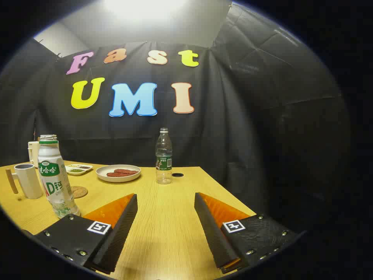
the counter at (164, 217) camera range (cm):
21.3
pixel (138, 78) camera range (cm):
82.0
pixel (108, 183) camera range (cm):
36.0
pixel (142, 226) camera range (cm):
17.2
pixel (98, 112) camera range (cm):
74.9
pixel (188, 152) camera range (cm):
90.8
